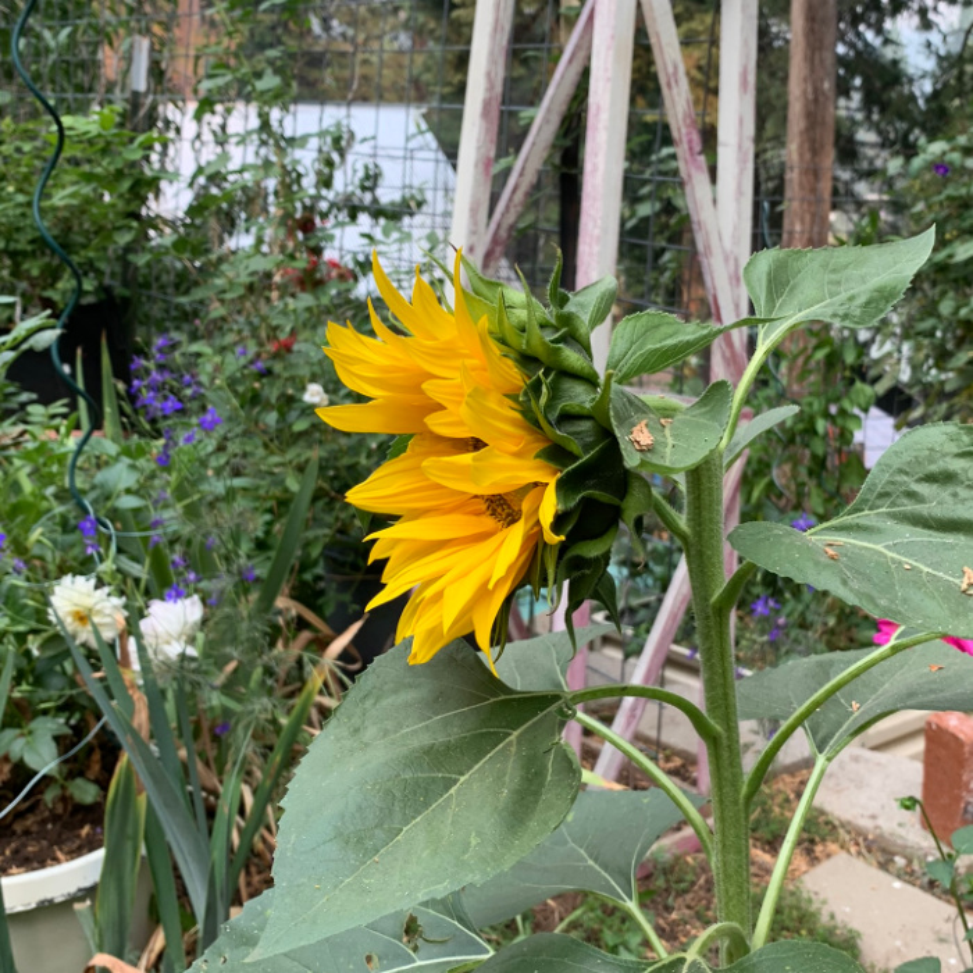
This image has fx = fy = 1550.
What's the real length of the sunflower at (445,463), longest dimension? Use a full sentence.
Taking its longest dimension, the sunflower at (445,463) measures about 0.185 m.
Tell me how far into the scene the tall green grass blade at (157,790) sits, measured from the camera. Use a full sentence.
The tall green grass blade at (157,790) has a depth from the camera of 1.274 m.
